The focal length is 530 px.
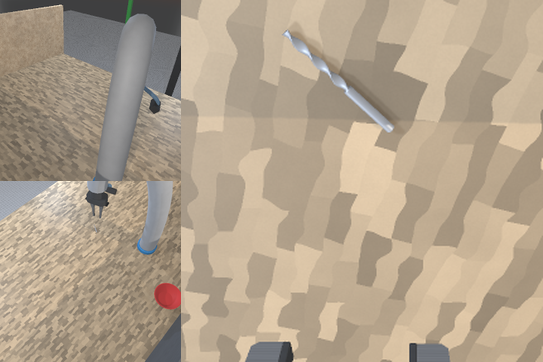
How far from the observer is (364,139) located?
19.4 centimetres

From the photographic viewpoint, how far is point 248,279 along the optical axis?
0.244 meters

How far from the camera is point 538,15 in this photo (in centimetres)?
16.2

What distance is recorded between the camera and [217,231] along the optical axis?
0.226 m

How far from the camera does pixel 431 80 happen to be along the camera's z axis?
0.178 m

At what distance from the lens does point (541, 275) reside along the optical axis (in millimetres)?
233

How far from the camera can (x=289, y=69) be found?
0.179 m

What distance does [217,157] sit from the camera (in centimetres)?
20.3
